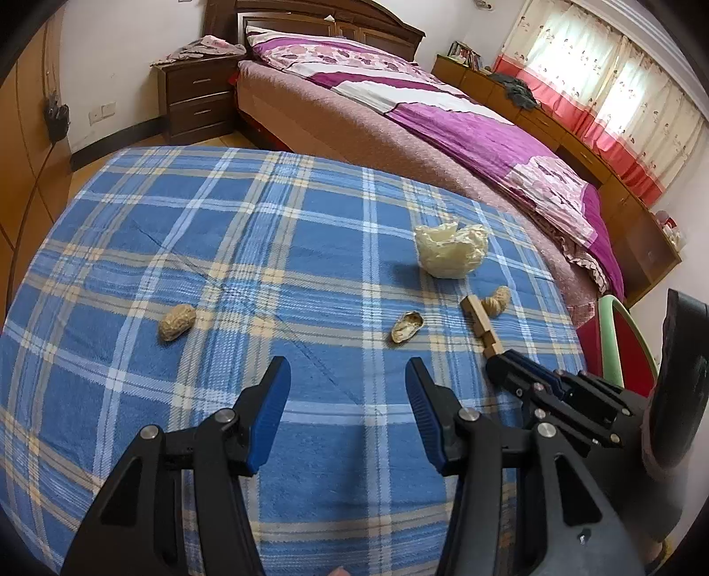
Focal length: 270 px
Q1. How far is pixel (430, 64) from me, looking through this camera in inches? Digits only.
A1. 89

Q2. Quick one: pixel (250, 501) nearer the lens than pixel (313, 179)? (Y/N)
A2. Y

Q3. Tell me the distance from the viewpoint to pixel (352, 274). [inches] Digits only.
A3. 8

